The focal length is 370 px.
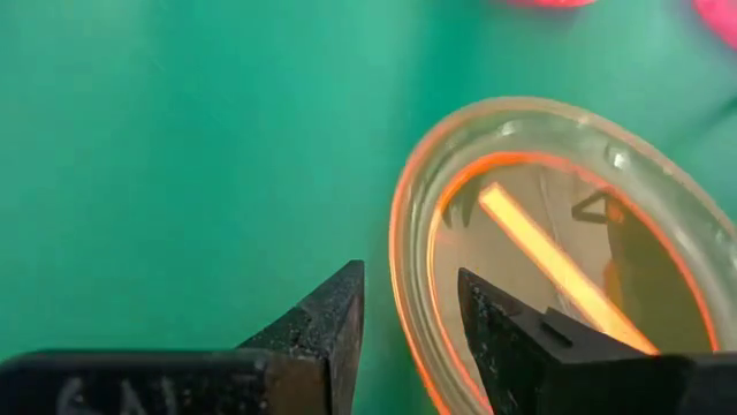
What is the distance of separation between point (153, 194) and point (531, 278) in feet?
0.452

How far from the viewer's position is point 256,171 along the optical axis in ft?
0.426

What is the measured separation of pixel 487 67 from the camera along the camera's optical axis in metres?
0.193

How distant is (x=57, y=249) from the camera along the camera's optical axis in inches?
4.04

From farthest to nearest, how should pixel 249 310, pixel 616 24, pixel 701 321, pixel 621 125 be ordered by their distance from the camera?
pixel 616 24 > pixel 621 125 > pixel 701 321 > pixel 249 310

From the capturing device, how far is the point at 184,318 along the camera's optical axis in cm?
10.2

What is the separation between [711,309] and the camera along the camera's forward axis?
15.5 centimetres

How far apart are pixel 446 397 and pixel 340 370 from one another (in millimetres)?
56

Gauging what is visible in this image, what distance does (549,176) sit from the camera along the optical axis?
0.558ft

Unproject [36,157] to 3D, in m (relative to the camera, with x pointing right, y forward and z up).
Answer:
(-0.103, 0.114, 0.016)

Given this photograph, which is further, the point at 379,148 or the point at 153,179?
the point at 379,148

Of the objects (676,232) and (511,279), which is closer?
(511,279)

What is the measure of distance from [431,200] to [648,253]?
0.104 metres

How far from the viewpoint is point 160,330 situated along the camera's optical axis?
0.326 ft

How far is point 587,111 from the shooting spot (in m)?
0.195

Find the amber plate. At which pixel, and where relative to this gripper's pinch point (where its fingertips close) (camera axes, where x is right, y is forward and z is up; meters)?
[553, 249], offset (0.065, 0.043, 0.002)

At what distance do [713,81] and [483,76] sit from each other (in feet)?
0.602

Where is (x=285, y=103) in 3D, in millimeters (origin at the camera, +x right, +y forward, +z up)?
(-34, 148, 42)
